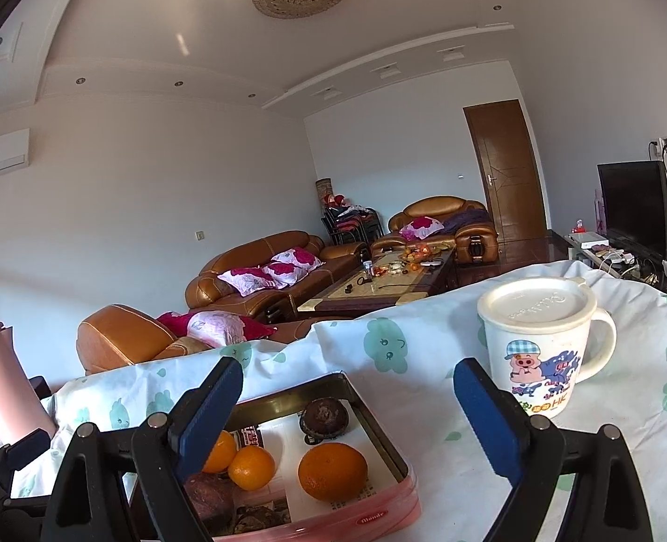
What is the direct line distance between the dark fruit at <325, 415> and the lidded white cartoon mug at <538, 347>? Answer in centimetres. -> 17.8
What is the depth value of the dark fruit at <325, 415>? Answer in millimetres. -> 227
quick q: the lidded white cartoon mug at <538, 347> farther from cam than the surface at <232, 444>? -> No
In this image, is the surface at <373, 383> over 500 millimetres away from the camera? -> No
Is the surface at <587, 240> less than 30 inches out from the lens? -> No
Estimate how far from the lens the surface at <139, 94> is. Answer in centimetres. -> 209.6
